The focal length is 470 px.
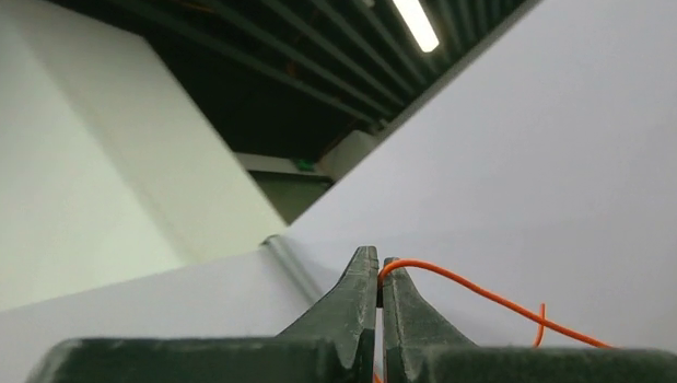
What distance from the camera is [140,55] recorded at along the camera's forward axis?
5.511 feet

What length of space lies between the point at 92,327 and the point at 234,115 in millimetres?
2435

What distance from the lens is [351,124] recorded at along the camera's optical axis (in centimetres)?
415.1

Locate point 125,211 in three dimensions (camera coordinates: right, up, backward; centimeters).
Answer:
(-47.1, -4.6, -109.6)

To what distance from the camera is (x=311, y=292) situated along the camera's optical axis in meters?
0.812

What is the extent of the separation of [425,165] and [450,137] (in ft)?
0.199

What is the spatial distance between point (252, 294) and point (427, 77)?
3.807m

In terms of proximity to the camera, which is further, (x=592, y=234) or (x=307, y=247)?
(x=307, y=247)

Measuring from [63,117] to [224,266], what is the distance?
709 millimetres

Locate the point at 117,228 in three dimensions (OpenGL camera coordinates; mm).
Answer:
(-491, -82, -1101)

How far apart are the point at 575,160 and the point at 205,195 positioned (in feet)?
3.183

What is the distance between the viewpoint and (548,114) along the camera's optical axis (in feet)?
2.339

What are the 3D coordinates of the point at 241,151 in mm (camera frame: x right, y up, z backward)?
(-628, 260, -3174)

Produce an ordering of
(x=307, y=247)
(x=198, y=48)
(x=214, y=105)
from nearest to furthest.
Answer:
(x=307, y=247)
(x=198, y=48)
(x=214, y=105)

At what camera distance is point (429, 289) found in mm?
773

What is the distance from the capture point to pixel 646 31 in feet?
2.182

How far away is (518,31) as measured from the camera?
72.7 centimetres

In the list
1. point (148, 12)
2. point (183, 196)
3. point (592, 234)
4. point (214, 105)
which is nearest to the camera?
point (592, 234)

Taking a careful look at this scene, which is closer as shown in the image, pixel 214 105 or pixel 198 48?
pixel 198 48

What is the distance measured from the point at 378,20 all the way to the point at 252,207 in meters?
1.836

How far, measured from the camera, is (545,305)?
71.4cm

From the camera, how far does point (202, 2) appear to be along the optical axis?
73.20 inches

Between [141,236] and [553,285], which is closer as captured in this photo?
[553,285]
